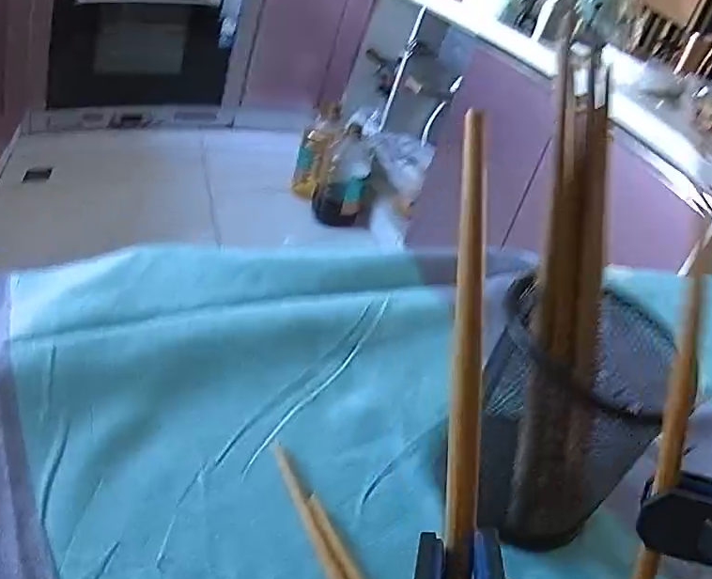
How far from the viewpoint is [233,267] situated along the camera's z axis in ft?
1.088

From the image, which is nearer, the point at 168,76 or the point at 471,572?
the point at 471,572

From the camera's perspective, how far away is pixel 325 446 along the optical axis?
256 millimetres

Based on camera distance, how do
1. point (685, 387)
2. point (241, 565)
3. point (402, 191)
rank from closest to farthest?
1. point (685, 387)
2. point (241, 565)
3. point (402, 191)

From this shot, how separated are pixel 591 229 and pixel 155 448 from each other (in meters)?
0.207

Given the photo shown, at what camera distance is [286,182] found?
2060mm

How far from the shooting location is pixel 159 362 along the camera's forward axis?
10.44 inches

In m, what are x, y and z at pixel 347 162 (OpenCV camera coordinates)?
(-0.036, -0.406, 1.820)

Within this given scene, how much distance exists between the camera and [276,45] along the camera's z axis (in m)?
2.173

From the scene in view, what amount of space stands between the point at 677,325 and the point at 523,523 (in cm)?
29.6

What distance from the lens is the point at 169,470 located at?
0.226m

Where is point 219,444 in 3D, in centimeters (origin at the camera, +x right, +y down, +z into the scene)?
(-6.1, 6.5, 24.3)

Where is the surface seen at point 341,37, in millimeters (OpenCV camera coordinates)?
(-91, -1025, 2197)

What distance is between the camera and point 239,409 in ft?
0.857

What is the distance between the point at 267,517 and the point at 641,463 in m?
0.212

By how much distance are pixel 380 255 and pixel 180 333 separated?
0.488ft

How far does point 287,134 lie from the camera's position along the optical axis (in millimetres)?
2406

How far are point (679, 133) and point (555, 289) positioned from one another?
72.9cm

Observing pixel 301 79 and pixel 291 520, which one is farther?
pixel 301 79

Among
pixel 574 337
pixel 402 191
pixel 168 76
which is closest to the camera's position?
pixel 574 337

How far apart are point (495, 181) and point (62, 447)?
114.2cm

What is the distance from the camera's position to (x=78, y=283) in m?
0.294
